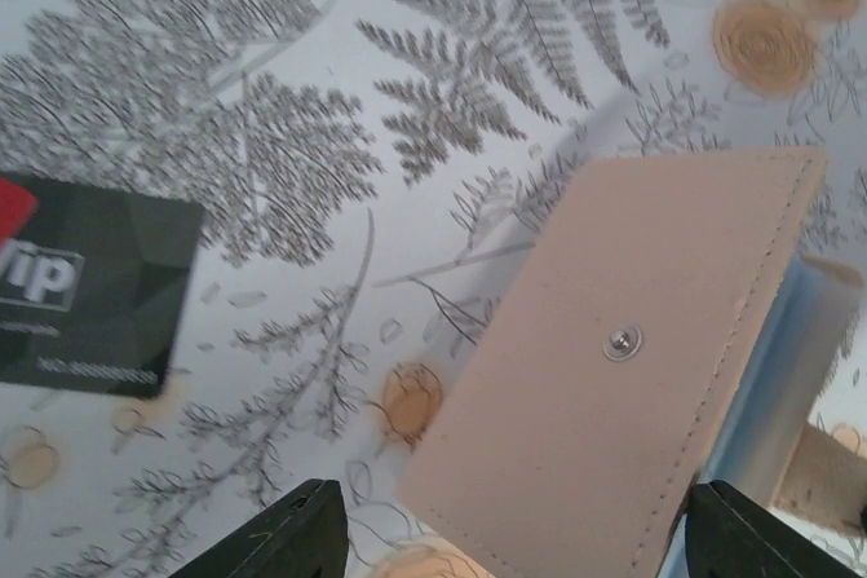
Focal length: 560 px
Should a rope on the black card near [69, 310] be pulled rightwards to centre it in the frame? yes
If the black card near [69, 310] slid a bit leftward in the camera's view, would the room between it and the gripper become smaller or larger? larger
